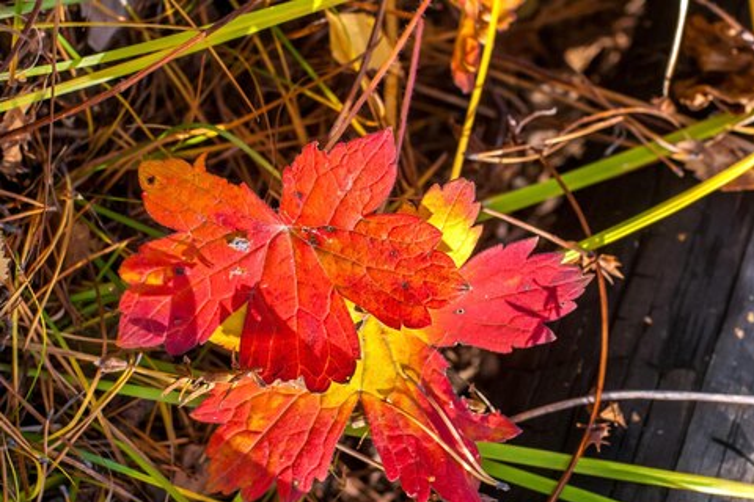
The spot at 321,402 sits 29 cm from the camera.
The Euclidean distance from the green grass blade at 699,135 to the pale dried leaf fragment at 357,40 measures 9 cm.
Of the pale dried leaf fragment at 357,40 and the spot at 437,491, the more remote from the camera is the pale dried leaf fragment at 357,40.
The distance between the lens and the red maple leaf at 398,378 is 29 cm.
From the lens, the green grass blade at 699,135 is about 33 cm away.
The real-world distance between the red maple leaf at 398,378 and the spot at 321,402 is approximately 2 cm.
